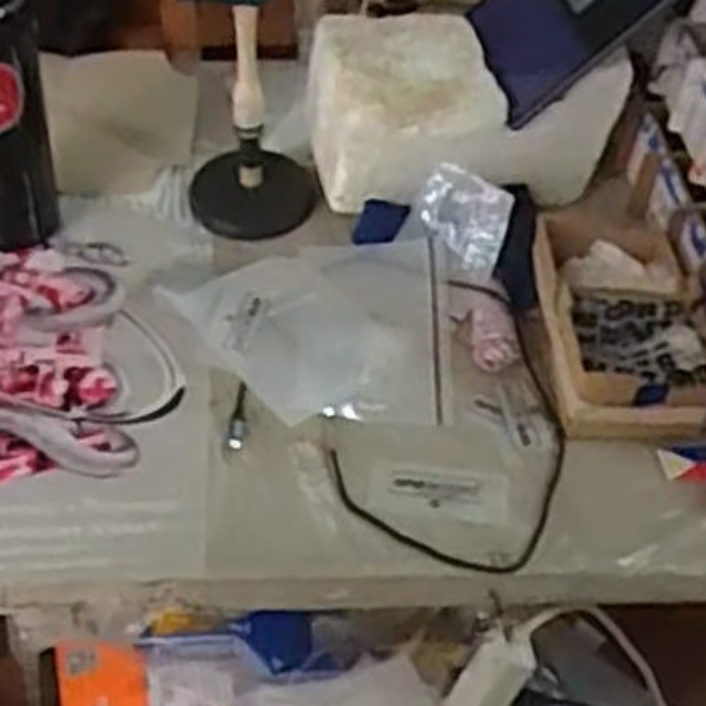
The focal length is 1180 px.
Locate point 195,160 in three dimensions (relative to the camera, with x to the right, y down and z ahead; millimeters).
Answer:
(-146, -178, 1085)

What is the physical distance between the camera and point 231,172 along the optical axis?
106.8cm

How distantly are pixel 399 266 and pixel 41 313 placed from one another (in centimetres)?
29.7

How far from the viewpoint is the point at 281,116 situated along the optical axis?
3.806 ft

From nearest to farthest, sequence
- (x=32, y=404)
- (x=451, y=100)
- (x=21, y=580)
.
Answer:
1. (x=21, y=580)
2. (x=32, y=404)
3. (x=451, y=100)

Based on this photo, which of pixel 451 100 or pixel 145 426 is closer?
pixel 145 426

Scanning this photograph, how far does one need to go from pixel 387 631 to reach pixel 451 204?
0.369 m

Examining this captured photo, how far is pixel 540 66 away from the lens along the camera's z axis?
3.312ft

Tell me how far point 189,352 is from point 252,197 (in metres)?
0.212

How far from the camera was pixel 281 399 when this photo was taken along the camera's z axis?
88.3cm

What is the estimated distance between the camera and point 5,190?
0.994 metres

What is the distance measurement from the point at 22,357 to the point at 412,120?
0.370 m

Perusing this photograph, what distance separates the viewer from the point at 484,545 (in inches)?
32.11

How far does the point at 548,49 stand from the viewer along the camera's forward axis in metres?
1.007

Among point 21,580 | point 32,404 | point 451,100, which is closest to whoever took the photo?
point 21,580

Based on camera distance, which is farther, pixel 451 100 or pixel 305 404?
pixel 451 100

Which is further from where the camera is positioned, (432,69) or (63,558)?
(432,69)

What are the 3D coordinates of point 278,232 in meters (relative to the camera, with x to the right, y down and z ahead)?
(-0.068, -0.109, 1.069)

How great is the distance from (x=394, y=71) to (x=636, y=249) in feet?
0.832

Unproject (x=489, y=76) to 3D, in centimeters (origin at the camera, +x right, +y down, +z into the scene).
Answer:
(11.7, -23.6, 100.4)

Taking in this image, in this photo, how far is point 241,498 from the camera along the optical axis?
32.03 inches

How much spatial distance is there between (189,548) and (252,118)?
0.412 metres

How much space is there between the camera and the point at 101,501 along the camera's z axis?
2.684ft
